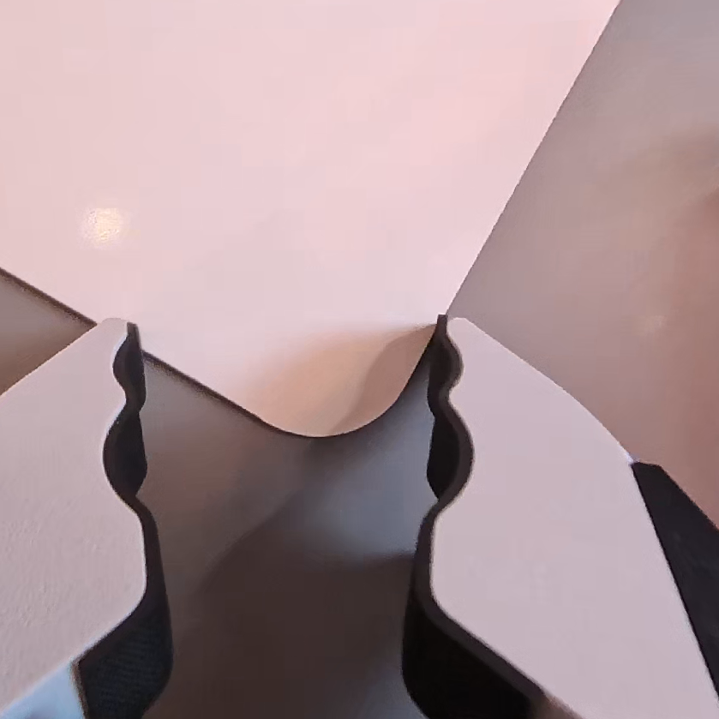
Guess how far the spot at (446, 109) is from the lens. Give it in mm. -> 148 millimetres
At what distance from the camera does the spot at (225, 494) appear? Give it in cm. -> 14.5 centimetres
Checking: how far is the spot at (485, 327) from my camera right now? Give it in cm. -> 14.9 centimetres
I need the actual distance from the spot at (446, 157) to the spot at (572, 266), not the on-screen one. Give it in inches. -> 1.4 inches
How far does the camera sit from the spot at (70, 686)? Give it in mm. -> 62 millimetres
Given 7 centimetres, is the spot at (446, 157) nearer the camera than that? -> no
